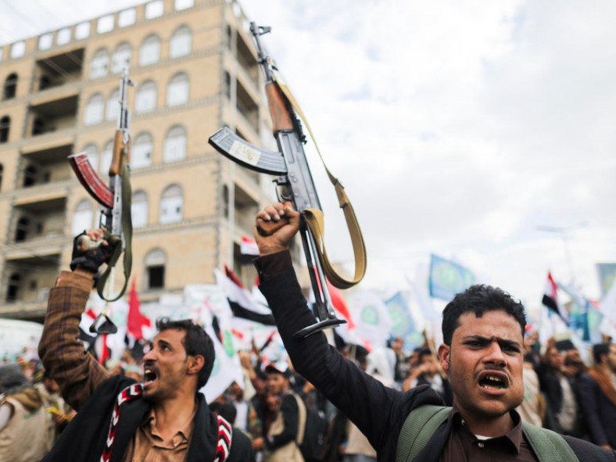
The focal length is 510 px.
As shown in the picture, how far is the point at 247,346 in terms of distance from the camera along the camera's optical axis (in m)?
9.64

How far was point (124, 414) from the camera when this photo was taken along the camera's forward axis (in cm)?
237

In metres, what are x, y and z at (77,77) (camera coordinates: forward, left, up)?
(31.71, 14.34, 9.59)

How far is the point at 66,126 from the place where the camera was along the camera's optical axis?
31.5 meters

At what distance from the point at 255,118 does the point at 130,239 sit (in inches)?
1114

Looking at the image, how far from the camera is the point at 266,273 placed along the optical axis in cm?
188

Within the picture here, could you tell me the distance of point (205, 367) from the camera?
2.84 m

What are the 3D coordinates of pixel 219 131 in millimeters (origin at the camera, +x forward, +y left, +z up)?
(2398, 418, 468)

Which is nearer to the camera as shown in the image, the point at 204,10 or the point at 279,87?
the point at 279,87

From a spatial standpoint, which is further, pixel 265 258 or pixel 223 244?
pixel 223 244

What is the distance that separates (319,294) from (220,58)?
1051 inches

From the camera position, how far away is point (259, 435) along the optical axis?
656 cm

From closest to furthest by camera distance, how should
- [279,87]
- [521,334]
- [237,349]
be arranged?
[521,334], [279,87], [237,349]

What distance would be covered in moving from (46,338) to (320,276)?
140 centimetres

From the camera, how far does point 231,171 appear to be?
24.9 m

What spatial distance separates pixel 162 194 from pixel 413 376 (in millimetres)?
22568

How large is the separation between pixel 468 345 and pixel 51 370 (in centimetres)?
197

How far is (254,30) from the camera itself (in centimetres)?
271

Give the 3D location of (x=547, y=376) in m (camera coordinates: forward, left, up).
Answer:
(6.35, -2.99, -1.82)

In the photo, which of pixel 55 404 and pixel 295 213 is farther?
pixel 55 404

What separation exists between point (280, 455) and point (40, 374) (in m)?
2.70

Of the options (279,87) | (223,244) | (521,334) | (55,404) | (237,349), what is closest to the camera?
(521,334)

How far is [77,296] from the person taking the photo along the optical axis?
2.59m
